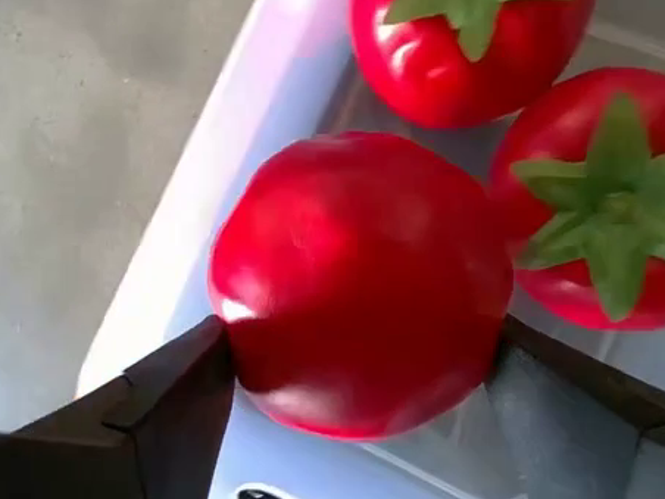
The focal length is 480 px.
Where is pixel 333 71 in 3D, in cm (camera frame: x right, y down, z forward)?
(0.0, -5.7, 15.3)

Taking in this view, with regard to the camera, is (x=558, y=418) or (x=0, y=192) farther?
(x=0, y=192)

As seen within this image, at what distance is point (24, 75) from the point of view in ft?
3.992

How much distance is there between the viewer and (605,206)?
10.4cm

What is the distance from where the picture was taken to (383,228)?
8.4 cm

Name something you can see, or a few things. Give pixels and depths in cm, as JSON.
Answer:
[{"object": "tomato", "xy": [359, 281], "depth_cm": 8.3}]

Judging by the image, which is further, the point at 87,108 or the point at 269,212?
the point at 87,108

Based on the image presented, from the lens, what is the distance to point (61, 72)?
120.1 cm

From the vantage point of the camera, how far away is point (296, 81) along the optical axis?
0.139 meters

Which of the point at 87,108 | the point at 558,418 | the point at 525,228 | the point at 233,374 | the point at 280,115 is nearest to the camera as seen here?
the point at 558,418

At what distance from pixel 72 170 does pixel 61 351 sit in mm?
450

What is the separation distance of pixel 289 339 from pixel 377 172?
1.36 inches

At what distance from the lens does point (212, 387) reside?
8.5cm

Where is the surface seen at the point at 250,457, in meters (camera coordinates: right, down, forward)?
(-0.023, 0.058, 0.131)

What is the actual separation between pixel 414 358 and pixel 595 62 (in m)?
0.137

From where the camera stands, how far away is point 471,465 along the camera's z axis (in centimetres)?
15.9

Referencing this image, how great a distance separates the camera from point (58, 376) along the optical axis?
113.3 centimetres

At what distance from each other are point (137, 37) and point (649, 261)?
4.331 ft
